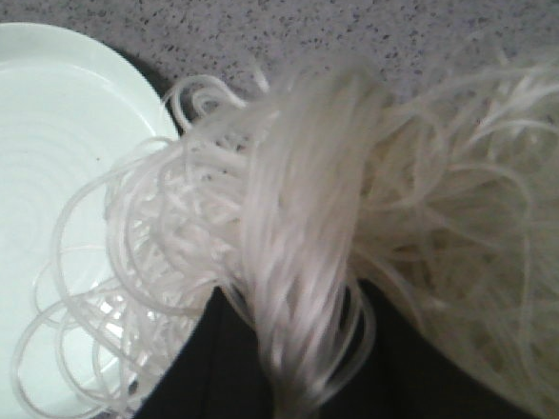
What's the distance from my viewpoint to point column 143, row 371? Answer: Around 15.5 centimetres
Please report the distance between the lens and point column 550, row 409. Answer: Around 16.3 centimetres
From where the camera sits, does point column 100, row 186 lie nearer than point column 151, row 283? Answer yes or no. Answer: No
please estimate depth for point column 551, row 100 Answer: Around 19.4 centimetres
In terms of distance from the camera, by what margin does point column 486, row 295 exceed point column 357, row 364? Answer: Around 7.8 centimetres
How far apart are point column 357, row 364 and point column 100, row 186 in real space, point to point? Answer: Around 16.2 centimetres
